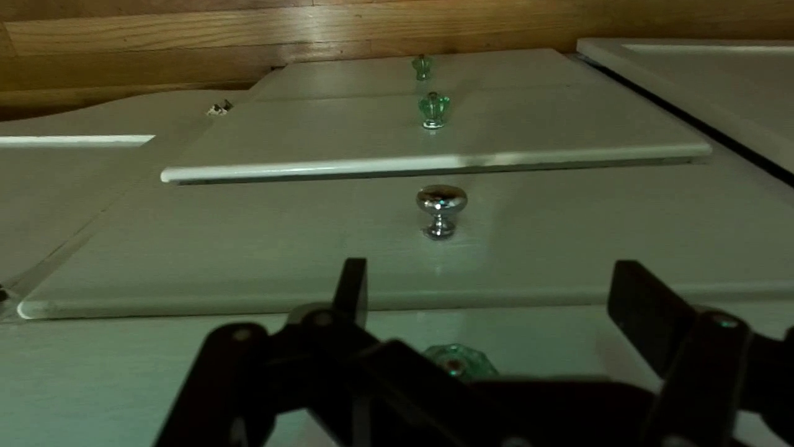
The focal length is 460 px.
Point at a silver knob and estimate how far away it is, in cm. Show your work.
Pixel: (442, 199)
Edges: (441, 185), (441, 239)
Size in the image = 239 - 185 = 54 px
Actual size ~ 3.3 cm
Depth = focal length * actual size / size in the image = 460 * 3.3 / 54 = 28.1 cm
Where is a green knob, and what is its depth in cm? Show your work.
Pixel: (434, 104)
Edges: (434, 92), (434, 128)
Size in the image = 128 - 92 = 36 px
Actual size ~ 3.3 cm
Depth = focal length * actual size / size in the image = 460 * 3.3 / 36 = 42.2 cm
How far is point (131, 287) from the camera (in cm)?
25.1
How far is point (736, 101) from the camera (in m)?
0.45
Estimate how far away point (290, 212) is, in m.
0.32
